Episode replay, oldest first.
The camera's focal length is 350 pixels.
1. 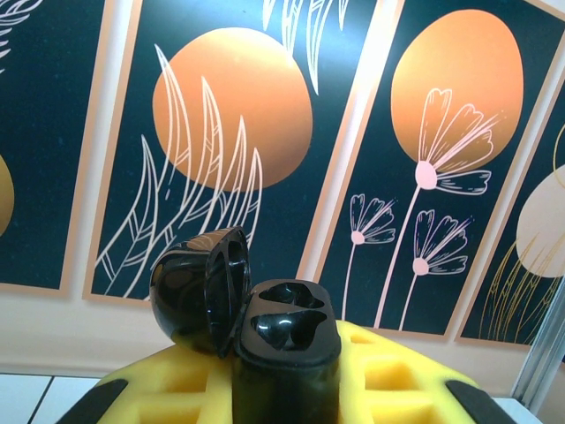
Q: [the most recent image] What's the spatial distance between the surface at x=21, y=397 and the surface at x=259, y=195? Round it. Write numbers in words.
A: forty-one centimetres
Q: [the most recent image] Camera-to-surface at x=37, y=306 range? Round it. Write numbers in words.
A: fifty centimetres
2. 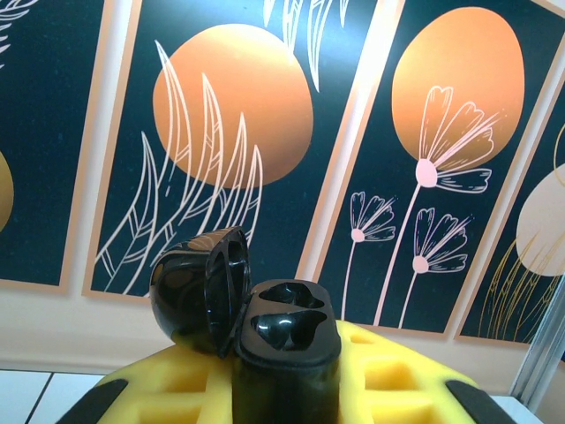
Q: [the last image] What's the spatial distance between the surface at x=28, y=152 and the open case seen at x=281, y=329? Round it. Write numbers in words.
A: fifty-one centimetres
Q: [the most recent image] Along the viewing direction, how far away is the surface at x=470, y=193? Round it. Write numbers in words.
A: sixty-four centimetres
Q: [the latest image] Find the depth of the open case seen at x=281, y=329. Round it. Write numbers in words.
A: eight centimetres
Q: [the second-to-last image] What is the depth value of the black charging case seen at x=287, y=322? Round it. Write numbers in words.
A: eight centimetres
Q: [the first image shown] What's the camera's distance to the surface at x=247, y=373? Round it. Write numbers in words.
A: six centimetres
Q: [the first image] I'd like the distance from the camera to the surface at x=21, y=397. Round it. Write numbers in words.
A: forty-five centimetres
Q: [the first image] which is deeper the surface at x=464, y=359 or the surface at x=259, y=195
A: the surface at x=464, y=359
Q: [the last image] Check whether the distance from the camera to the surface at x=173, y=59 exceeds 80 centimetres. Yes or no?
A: no
